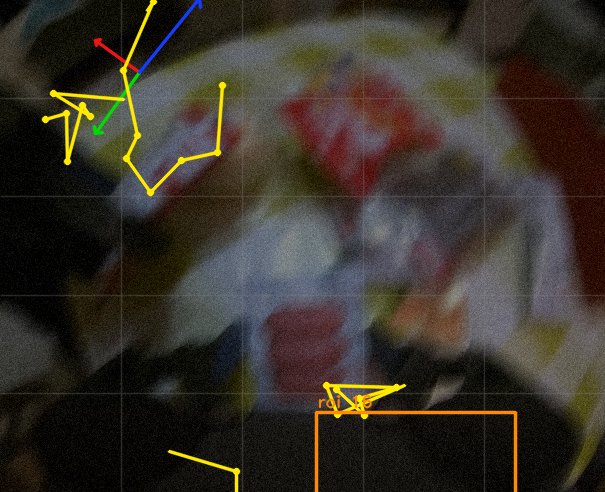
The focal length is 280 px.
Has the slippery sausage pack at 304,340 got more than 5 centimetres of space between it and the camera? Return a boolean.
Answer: true
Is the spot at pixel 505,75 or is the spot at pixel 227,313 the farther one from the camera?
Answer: the spot at pixel 505,75
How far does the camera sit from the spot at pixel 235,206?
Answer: 17.9 centimetres
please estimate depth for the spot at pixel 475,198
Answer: 14.9 centimetres
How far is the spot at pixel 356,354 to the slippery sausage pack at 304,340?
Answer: 2.7 centimetres
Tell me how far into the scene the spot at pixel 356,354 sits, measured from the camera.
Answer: 13.1 centimetres
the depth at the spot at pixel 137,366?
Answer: 6.7 centimetres
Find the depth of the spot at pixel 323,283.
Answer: 14.0 centimetres
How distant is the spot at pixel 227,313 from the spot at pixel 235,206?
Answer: 7.0 centimetres
